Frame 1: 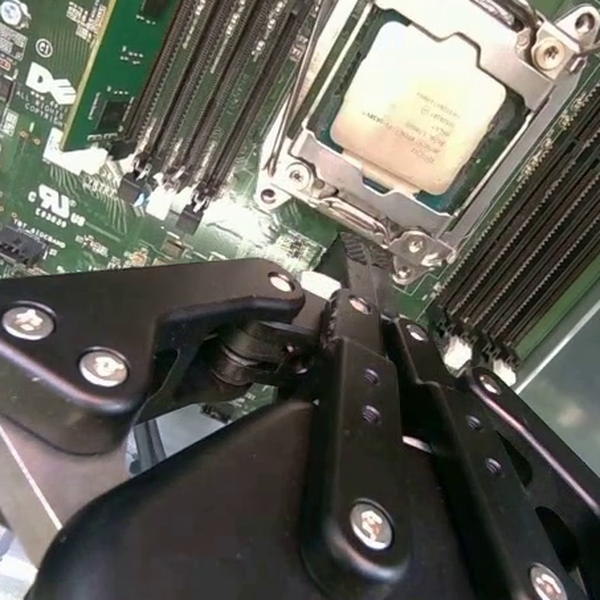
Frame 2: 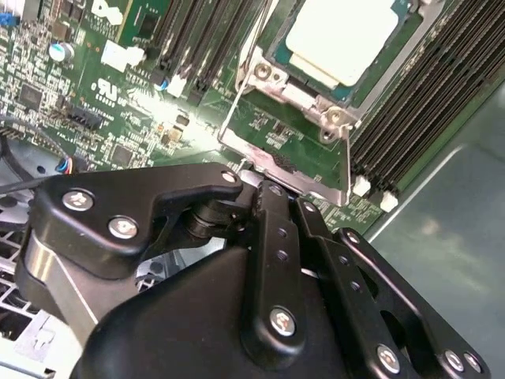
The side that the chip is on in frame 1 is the right.
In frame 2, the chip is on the left.
